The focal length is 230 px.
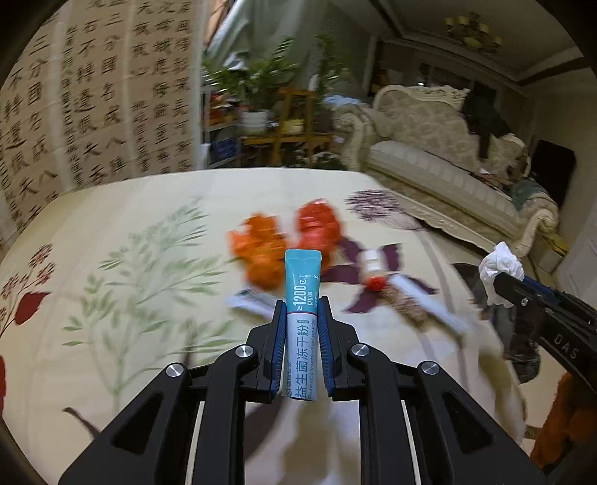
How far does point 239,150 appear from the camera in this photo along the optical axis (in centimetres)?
137.9

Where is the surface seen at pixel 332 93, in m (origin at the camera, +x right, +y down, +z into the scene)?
(0.420, -2.109, 2.525)

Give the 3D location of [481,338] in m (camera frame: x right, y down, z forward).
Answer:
(0.190, 0.092, 0.172)

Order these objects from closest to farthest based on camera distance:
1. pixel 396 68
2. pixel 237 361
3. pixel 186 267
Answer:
1. pixel 237 361
2. pixel 186 267
3. pixel 396 68

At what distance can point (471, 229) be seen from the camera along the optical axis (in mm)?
1281

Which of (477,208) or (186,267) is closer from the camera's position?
(186,267)

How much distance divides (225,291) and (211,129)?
1.233 meters

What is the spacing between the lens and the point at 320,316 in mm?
108

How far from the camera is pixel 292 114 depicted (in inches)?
44.54

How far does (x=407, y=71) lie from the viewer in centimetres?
350.6

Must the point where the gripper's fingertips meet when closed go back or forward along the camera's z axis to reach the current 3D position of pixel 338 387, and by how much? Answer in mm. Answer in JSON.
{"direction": "back", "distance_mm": 66}

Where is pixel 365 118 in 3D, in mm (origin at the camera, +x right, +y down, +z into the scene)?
(443, -917, 1359)

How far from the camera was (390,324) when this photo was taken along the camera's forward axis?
186 mm

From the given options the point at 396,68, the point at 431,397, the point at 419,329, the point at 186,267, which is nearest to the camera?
the point at 431,397

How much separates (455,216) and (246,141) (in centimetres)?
141.4

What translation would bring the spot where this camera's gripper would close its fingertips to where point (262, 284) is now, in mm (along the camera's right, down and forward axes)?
(-33, -7, 58)

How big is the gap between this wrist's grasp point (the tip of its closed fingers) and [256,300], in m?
0.061

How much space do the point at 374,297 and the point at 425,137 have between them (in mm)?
2043

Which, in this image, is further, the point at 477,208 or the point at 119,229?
the point at 477,208

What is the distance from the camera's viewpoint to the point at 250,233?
0.692 feet

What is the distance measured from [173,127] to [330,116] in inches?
35.04

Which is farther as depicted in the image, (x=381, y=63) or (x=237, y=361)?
(x=381, y=63)

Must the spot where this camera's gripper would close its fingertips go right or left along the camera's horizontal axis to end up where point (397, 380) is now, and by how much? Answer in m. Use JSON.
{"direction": "right", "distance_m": 0.034}

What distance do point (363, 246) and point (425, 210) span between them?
56.49 inches

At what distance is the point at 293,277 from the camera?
13.4cm

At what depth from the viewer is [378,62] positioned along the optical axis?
350.8cm

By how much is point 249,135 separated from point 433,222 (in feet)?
4.366
